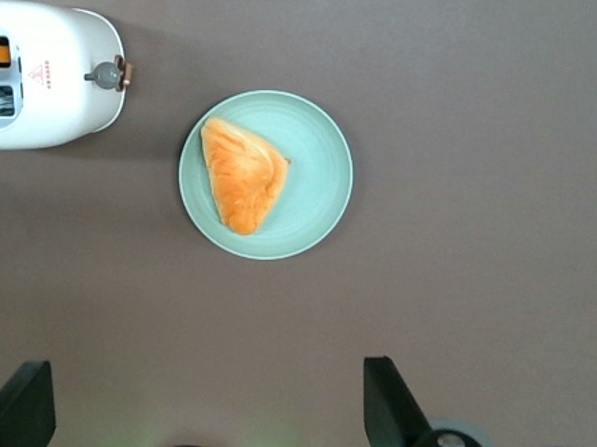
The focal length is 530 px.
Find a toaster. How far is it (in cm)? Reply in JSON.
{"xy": [56, 79], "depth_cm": 44.6}
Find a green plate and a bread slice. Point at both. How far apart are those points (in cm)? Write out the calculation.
Green plate: pixel (314, 198), depth ~ 61.7 cm
Bread slice: pixel (247, 171), depth ~ 57.4 cm
Offset across the image ~ 8.5 cm
Depth offset = 61.7 - 57.4 = 4.3 cm
Distance = sqrt(offset across the image**2 + depth offset**2) = sqrt(8.5**2 + 4.3**2) = 9.5 cm
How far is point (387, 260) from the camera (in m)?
0.638
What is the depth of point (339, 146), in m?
0.599
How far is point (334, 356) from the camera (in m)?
0.665
